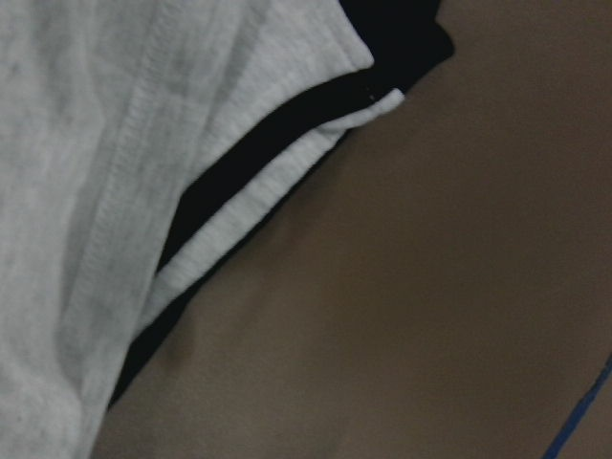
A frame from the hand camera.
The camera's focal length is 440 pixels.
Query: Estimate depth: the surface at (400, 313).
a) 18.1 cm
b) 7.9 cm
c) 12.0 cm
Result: a
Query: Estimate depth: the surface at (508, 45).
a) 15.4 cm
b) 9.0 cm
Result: a
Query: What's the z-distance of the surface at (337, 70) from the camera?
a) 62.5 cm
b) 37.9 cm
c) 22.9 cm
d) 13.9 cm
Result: d
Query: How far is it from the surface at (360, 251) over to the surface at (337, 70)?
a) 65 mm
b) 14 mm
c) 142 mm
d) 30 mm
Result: a
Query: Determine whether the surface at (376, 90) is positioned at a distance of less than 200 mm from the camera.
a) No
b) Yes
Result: b
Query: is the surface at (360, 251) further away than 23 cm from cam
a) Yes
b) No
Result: b
